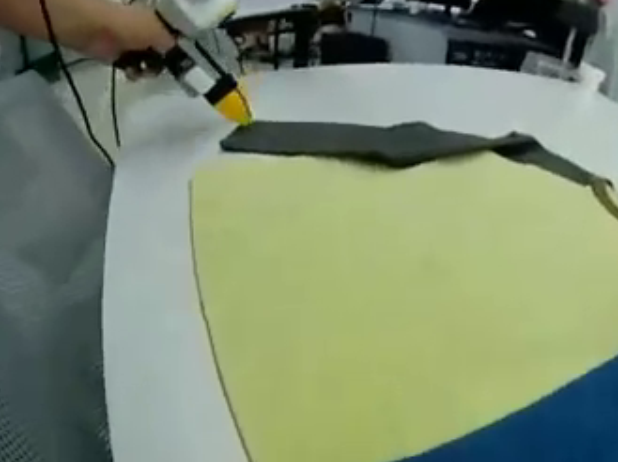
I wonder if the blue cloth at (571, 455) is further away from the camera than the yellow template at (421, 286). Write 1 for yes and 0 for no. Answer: 0
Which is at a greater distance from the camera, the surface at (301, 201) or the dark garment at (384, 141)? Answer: dark garment at (384, 141)
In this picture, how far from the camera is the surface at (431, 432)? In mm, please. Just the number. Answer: 159
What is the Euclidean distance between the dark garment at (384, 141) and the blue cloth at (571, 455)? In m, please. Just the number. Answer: 0.340
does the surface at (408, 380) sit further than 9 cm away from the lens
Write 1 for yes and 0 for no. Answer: 1
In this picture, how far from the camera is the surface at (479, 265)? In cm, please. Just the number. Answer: 25.3
